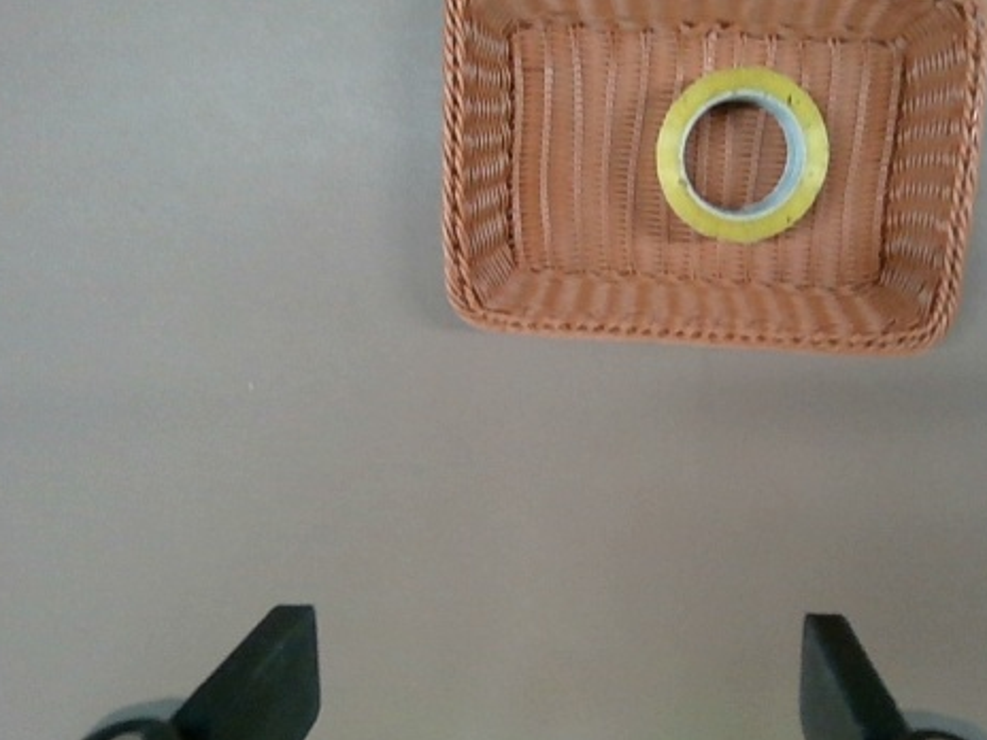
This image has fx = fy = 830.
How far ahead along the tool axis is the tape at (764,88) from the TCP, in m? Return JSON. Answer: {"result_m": 0.39}
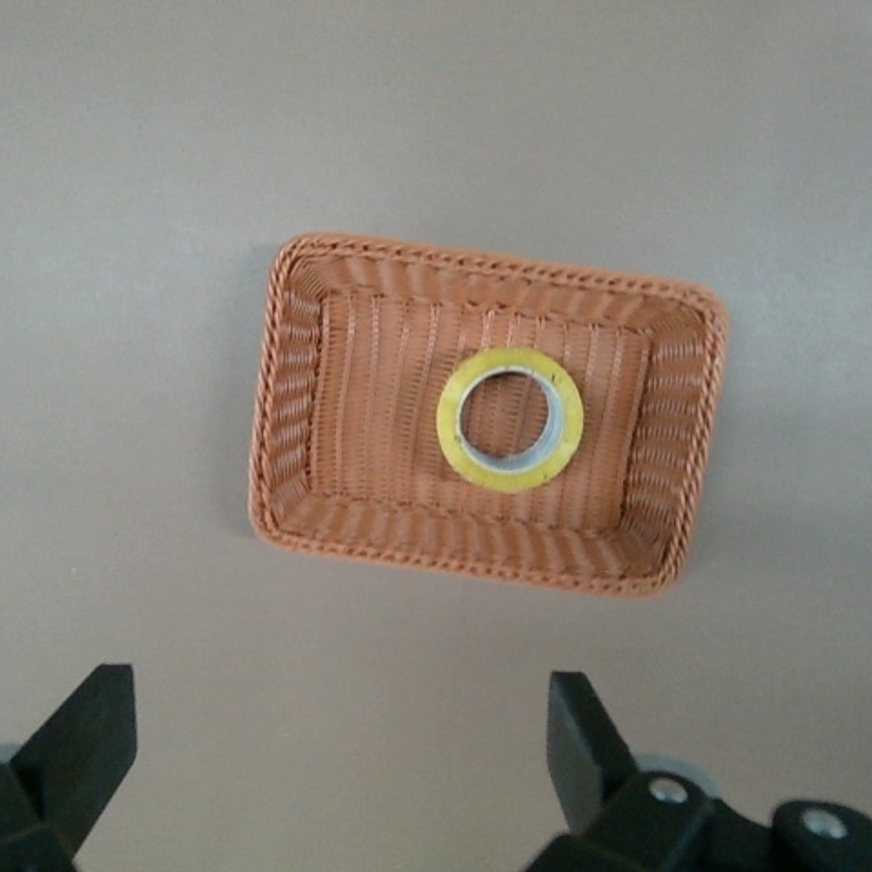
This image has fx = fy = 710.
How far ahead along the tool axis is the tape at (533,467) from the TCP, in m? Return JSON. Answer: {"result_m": 0.39}
